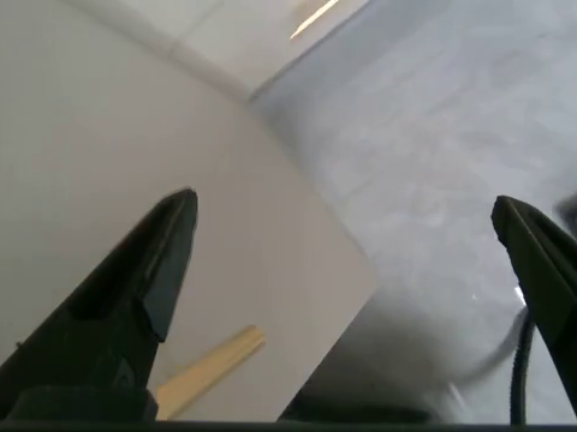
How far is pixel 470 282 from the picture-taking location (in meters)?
0.644

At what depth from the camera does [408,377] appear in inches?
27.06

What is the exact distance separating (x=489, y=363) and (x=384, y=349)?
17.9 centimetres

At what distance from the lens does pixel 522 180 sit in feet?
2.013

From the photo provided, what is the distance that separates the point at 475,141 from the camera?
64.6cm

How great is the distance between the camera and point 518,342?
618 mm

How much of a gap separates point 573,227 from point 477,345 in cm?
24.7

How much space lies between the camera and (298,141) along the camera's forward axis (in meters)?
0.769

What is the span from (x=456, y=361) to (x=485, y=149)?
0.370 m

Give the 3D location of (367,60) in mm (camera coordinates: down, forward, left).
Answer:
(-289, 718, -147)

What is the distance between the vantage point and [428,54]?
67.9cm

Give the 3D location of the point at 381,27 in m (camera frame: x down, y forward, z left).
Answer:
(-0.348, 0.706, -0.172)

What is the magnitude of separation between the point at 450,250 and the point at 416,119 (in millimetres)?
240

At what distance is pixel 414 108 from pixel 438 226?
0.215 m

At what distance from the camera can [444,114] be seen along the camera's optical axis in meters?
0.667

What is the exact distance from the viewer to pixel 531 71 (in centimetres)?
61.6

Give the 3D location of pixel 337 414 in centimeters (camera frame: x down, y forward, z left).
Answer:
(37.7, 73.3, -9.3)

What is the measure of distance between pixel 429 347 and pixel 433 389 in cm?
7.6
